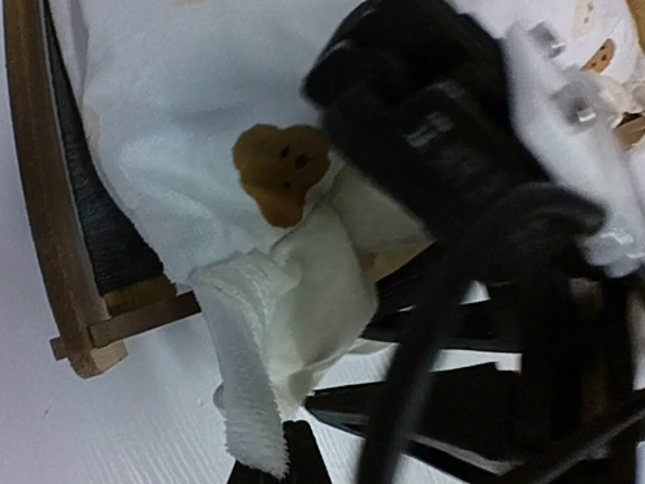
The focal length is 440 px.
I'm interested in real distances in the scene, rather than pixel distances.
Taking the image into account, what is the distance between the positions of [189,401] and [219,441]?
0.104 feet

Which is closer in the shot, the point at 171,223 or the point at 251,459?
the point at 251,459

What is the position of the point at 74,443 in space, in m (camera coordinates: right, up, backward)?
(-0.146, -0.125, -0.220)

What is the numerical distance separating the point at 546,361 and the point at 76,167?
0.641 ft

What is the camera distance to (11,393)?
0.694 feet

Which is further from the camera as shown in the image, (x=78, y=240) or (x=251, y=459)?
(x=78, y=240)

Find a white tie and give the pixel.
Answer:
[250,390]

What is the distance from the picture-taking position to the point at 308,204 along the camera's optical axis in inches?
5.71

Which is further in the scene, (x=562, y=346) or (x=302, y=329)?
(x=302, y=329)

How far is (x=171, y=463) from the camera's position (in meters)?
0.24

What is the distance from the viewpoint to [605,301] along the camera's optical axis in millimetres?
96

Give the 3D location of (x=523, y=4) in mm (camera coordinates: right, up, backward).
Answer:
(112, 126, -200)

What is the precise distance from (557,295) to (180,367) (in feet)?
0.71

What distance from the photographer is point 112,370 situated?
23.7cm

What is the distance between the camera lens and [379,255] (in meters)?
0.15

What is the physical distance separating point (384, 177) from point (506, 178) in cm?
2.0

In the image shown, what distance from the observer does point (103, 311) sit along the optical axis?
169mm

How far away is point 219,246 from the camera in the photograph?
0.430ft
